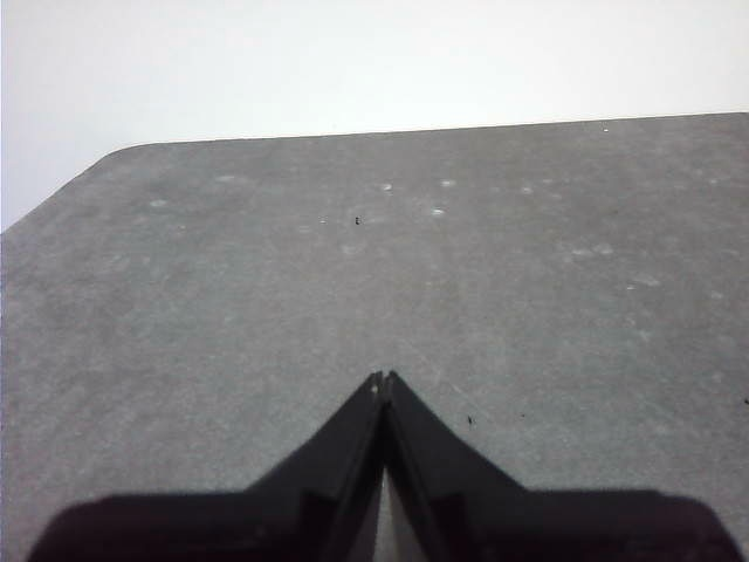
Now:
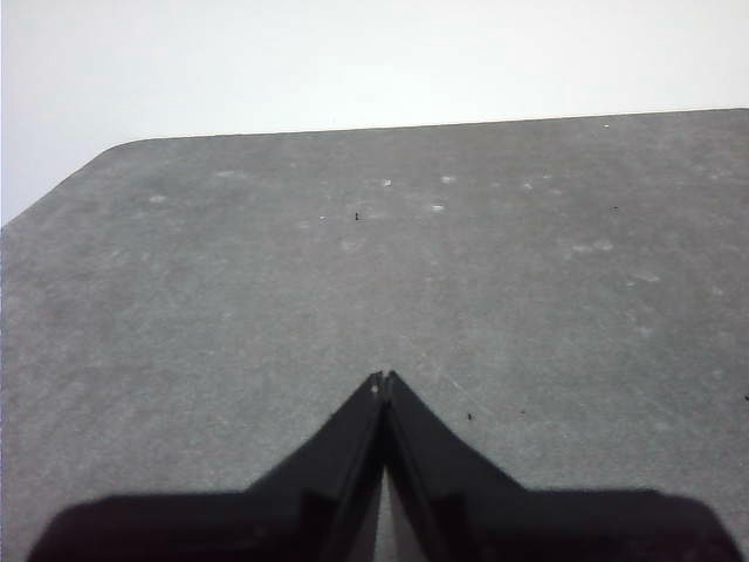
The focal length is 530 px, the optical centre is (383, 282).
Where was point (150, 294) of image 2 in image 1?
[151, 298]
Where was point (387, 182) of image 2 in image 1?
[388, 186]
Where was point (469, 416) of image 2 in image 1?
[470, 419]
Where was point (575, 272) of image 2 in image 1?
[574, 276]
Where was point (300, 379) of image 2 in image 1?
[300, 383]
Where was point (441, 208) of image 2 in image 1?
[442, 213]
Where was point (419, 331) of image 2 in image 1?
[419, 335]
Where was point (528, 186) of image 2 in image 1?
[528, 190]
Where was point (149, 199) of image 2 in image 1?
[150, 204]
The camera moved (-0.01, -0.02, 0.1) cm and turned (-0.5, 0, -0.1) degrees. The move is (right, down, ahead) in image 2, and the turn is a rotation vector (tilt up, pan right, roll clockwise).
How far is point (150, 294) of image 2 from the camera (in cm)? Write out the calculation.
In image 1: (151, 298)
Lens distortion: small
Without the rotation = (151, 298) rotated by (0.5, 0, 0.1) degrees = (151, 293)
Shift in x = 151 − 150 = 1 px, too small to triangulate
Depth ≈ 39.1 cm
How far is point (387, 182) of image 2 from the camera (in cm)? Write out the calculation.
In image 1: (388, 186)
Lens distortion: small
Without the rotation = (388, 186) rotated by (0.5, 0, 0.1) degrees = (388, 181)
Shift in x = 388 − 387 = 1 px, too small to triangulate
Depth ≈ 55.6 cm
